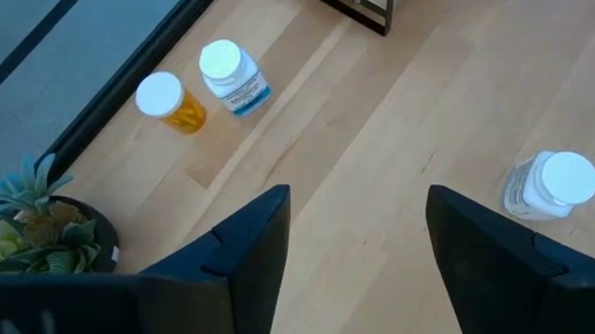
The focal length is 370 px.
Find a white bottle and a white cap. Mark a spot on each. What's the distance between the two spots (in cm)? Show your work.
White bottle: pixel (552, 183), depth: about 27.2 cm
White cap: pixel (158, 98), depth: about 34.7 cm
Gap in the image plane: about 33.1 cm
Depth gap = 34.7 - 27.2 = 7.5 cm
Total distance = sqrt(gap in the image plane^2 + depth gap^2) = sqrt(33.1^2 + 7.5^2) = 33.9 cm
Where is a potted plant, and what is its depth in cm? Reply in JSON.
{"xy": [43, 233], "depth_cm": 29.2}
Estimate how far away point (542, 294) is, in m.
0.057
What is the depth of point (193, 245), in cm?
6.9
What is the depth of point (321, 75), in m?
0.408
